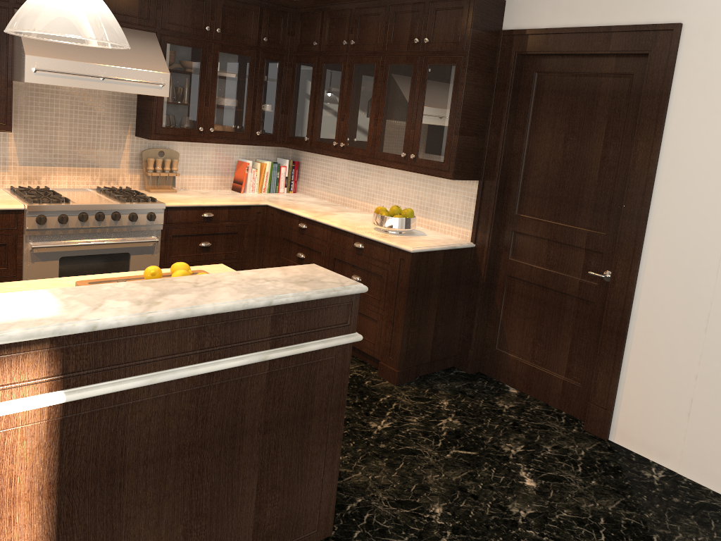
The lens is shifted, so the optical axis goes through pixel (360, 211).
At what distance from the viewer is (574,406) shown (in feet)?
12.6

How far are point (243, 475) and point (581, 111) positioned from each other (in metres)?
2.84

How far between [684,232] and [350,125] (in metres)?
2.47

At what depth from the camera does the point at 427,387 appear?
404cm

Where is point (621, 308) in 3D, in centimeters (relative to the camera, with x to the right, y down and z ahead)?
(147, 55, 350)

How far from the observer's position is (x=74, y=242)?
4.18 m

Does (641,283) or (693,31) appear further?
(641,283)

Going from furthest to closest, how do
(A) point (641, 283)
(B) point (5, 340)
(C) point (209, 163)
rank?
(C) point (209, 163) → (A) point (641, 283) → (B) point (5, 340)

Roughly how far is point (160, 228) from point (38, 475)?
119 inches

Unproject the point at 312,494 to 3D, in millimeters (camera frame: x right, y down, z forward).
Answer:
(-175, 1039, 2289)

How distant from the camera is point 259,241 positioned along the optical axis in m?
5.15

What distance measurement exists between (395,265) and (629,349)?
1.45 m

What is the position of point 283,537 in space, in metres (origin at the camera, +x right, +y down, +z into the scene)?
(-0.28, 1.17, 2.23)

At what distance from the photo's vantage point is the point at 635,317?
345 centimetres

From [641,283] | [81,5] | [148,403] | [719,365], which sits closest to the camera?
[81,5]

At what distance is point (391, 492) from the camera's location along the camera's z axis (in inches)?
113

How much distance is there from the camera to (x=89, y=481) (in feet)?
5.63

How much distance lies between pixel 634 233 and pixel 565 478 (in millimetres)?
1351

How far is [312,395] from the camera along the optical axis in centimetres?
220

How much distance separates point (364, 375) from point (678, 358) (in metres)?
1.87

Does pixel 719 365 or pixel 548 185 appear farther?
pixel 548 185

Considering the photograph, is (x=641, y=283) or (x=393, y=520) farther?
(x=641, y=283)

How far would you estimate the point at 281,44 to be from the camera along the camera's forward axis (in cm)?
530
